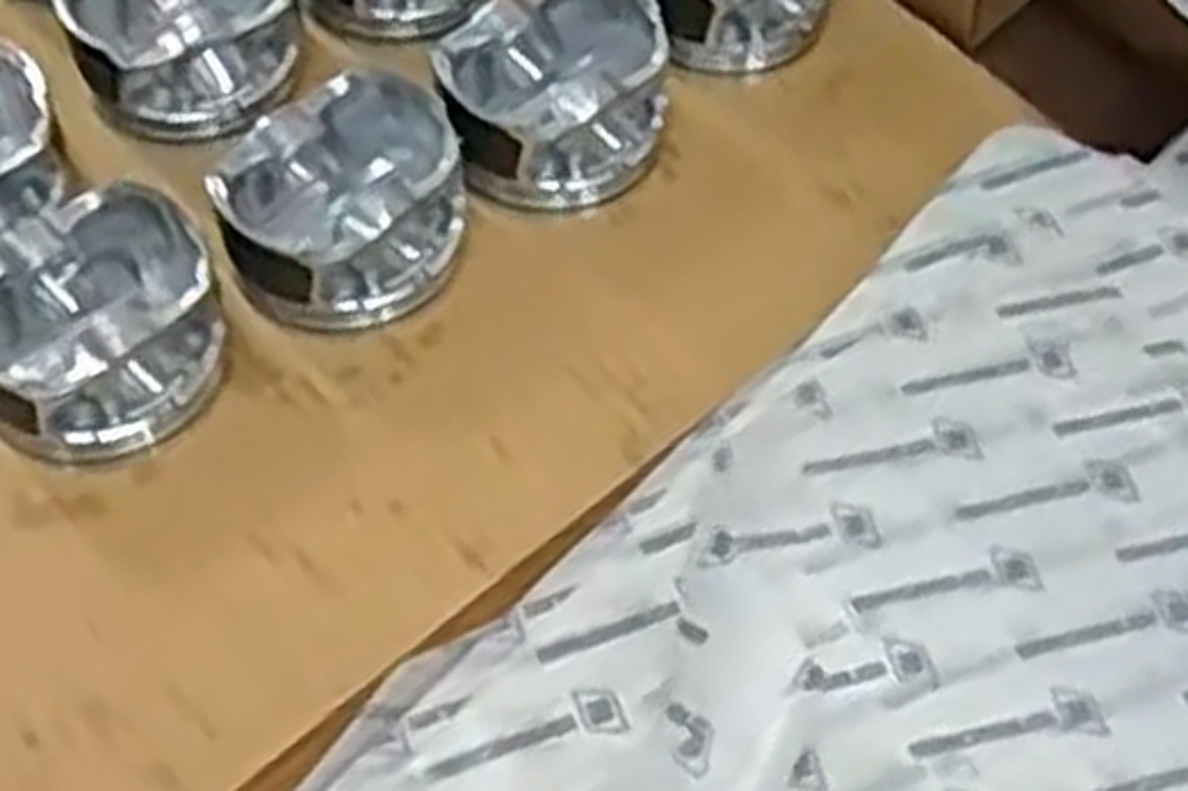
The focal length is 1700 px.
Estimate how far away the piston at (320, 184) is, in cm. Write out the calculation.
Endpoints: (348, 69), (348, 333)
Actual size ≈ 8.9 cm
Size in the image = 333 − 69 = 264 px
Distance from the camera = focal length × actual size ÷ size in the image = 1700 × 8.9 ÷ 264 = 57.3 cm
